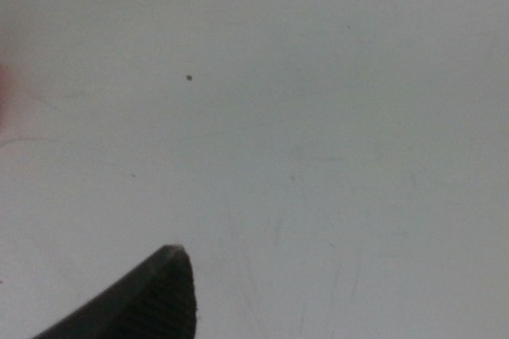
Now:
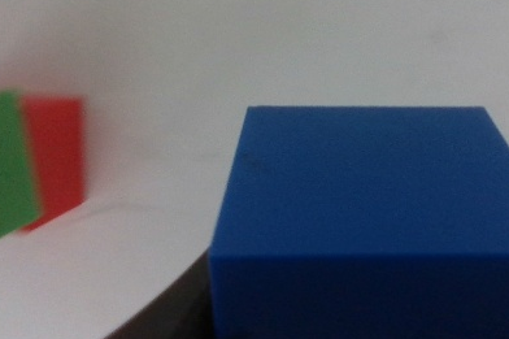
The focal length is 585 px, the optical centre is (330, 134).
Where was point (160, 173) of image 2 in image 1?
[45, 112]
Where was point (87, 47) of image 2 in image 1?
[0, 27]
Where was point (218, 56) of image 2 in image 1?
[85, 24]
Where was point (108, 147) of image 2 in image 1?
[11, 95]
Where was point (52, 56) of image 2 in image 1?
out of view
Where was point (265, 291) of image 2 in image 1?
moved
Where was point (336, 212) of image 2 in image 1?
on the gripper
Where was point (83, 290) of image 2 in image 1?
out of view
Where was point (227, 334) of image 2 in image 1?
on the gripper
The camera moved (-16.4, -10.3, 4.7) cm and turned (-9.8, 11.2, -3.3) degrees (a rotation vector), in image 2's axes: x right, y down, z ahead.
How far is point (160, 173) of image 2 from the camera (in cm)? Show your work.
In image 1: (45, 112)
Lens distortion: small
Without the rotation = (45, 112) rotated by (9.8, -11.2, 3.3) degrees = (-119, -23)
Disparity in x = -119 - 160 = -279 px
Pixels from centre = -119 - 330 = -449 px
Depth = (focal length * move right - pixels from centre * move ahead) / disparity = (585 * (-16.4) - (-449) * 4.7) / (-279) = (-9594 - (-2110.3)) / (-279) = -7483.7 / (-279) = 26.8 cm
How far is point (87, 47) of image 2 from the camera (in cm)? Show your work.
In image 1: (0, 27)
Lens distortion: small
Without the rotation = (0, 27) rotated by (9.8, -11.2, 3.3) degrees = (-186, -134)
Disparity in x = -186 - 87 = -273 px
Pixels from centre = -186 - 330 = -516 px
Depth = (focal length * move right - pixels from centre * move ahead) / disparity = (585 * (-16.4) - (-516) * 4.7) / (-273) = (-9594 - (-2425.2)) / (-273) = -7168.8 / (-273) = 26.3 cm
